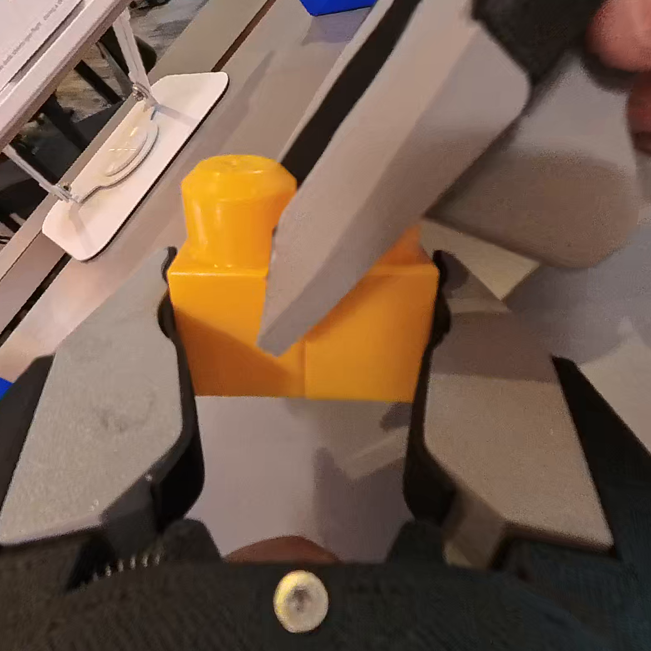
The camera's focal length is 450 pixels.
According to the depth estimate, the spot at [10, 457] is 6.9 cm from the camera.
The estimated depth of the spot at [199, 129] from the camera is 39.4 cm.
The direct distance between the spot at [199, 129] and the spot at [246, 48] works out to 10.8 cm.
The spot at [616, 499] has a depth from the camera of 6.8 cm.
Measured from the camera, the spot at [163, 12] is 346.8 cm away.
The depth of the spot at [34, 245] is 46.5 cm.
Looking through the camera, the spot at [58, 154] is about 134.5 cm away.
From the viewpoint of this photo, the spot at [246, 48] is 42.3 cm away.
